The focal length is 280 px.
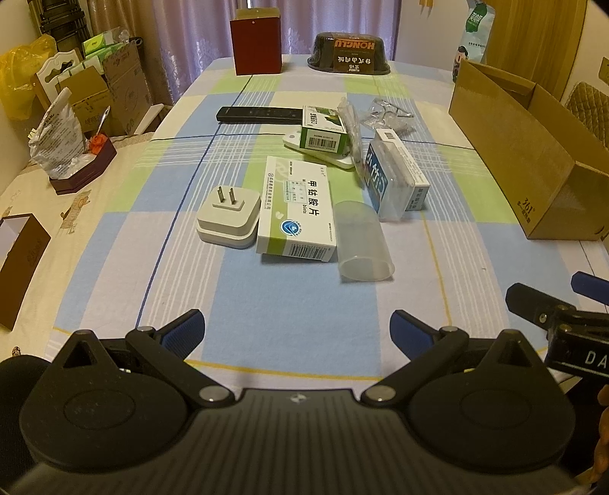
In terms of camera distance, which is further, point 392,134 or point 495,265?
point 392,134

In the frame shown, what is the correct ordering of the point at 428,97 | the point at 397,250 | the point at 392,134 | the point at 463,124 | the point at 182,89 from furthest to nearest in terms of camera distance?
1. the point at 182,89
2. the point at 428,97
3. the point at 463,124
4. the point at 392,134
5. the point at 397,250

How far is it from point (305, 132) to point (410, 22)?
1.258 meters

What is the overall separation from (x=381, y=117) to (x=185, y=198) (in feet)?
1.064

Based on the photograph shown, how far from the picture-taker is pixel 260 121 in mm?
434

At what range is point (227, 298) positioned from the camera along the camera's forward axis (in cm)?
24.9

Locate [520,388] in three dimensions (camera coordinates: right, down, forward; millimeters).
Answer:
(56, 37, 48)

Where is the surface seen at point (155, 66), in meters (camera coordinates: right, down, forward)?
(-0.892, -1.101, 1.355)

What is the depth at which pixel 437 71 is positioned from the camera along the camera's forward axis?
65.7cm

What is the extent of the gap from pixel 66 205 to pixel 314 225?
3.123ft

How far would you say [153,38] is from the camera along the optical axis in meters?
1.196

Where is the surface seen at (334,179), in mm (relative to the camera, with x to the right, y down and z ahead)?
(45, -80, 348)

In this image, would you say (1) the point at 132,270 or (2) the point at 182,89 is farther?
(2) the point at 182,89

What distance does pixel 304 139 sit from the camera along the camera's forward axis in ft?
1.092

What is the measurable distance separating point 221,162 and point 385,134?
227 mm

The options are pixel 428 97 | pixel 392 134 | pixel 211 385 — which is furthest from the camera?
pixel 428 97

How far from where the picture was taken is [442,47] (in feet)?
2.529

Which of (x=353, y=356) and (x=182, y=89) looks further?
(x=182, y=89)

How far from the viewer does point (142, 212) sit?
318mm

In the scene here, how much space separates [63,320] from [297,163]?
32.3 centimetres

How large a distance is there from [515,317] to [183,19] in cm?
183.6

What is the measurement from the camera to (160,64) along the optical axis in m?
1.344

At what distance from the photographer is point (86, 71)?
2.345 feet
